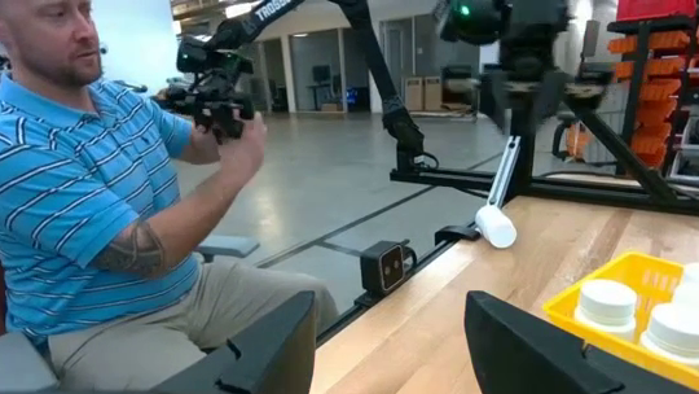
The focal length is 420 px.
gap between jaw tips and the shallow bright-yellow plastic basket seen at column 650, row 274? 38.1 centimeters
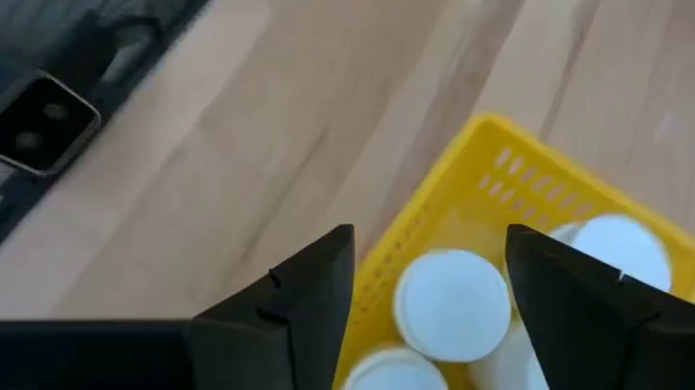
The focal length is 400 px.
gap between jaw tips and the shallow bright-yellow plastic basket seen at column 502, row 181? 10.1 centimeters
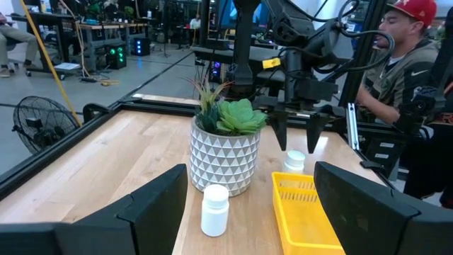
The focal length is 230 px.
gap between jaw tips and the white bottle seen at column 216, row 204? 23.2 centimeters
